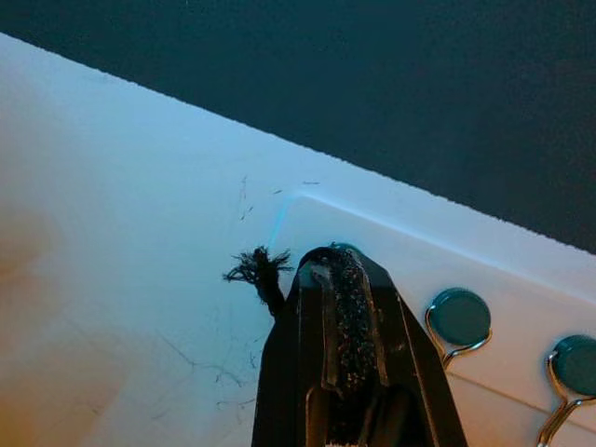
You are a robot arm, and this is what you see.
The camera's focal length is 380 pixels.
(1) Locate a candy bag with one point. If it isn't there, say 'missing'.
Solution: missing
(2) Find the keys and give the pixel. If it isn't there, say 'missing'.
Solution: missing
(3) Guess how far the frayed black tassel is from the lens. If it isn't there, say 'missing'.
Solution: 5.3 inches
